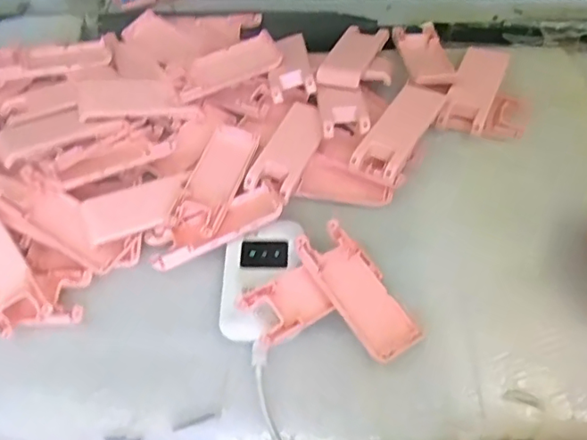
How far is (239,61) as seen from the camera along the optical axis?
0.503 m

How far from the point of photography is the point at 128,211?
43.1cm

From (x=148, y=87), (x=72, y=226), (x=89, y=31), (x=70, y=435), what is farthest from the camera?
(x=89, y=31)

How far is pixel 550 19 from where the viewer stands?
0.552 meters

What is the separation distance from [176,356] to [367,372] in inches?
5.10

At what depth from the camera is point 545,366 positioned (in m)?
0.365

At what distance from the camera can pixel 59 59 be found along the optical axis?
515 mm

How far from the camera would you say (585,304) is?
0.388 m

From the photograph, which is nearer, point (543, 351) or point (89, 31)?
point (543, 351)

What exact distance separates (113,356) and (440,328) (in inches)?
8.79

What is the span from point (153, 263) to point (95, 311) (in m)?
0.054

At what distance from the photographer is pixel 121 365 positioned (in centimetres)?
38.1

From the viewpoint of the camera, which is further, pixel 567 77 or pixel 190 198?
pixel 567 77

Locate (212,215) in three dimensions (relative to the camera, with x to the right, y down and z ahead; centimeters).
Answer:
(-6.1, -0.4, 42.3)

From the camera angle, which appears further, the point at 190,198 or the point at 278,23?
the point at 278,23

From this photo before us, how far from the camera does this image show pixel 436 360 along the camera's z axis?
37.0cm

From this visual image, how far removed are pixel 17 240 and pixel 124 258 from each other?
0.264 feet

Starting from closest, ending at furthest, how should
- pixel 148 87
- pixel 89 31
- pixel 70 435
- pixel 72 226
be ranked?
pixel 70 435
pixel 72 226
pixel 148 87
pixel 89 31

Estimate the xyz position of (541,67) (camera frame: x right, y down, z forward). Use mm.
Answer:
(224, -138, 506)

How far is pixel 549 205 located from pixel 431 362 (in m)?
0.172

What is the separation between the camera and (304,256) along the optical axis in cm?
39.6

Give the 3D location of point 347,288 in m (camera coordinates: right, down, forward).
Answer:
(0.037, 0.047, 0.389)

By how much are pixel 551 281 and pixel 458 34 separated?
0.280m
